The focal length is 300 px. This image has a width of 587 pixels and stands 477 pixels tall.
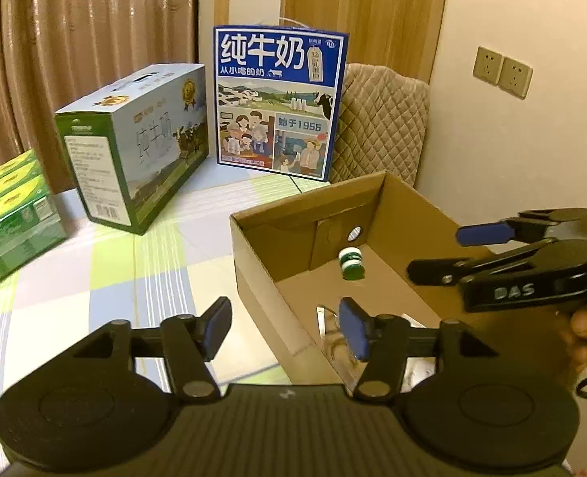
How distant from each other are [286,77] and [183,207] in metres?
0.275

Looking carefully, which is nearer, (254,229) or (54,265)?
(254,229)

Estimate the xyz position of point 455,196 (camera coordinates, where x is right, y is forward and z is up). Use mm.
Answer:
(491, 810, 124)

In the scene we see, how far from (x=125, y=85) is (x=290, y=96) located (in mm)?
271

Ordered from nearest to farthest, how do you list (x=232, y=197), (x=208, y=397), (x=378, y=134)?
(x=208, y=397)
(x=232, y=197)
(x=378, y=134)

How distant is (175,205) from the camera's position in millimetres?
480

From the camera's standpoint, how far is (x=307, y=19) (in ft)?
1.592

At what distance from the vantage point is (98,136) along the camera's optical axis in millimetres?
308

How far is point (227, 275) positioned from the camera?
0.386 meters

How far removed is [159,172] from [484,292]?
17.75 inches

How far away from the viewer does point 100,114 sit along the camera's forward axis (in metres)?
0.287

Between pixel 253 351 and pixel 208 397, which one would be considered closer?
pixel 208 397

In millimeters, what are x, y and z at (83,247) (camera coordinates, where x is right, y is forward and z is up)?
(-326, 386, -17)

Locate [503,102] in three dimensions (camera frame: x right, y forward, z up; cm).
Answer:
(53.8, 56.7, 33.9)

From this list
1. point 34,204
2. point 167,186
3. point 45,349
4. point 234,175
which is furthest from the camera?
point 234,175

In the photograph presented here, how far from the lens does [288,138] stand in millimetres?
518

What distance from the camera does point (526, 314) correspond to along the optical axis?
0.767 ft

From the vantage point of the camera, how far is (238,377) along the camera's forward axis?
0.946 feet

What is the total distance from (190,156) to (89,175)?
0.679ft

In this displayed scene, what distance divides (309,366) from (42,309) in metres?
0.365

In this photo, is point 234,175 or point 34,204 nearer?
point 34,204

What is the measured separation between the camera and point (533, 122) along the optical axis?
20.13 inches

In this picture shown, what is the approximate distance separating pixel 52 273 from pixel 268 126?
1.442 ft
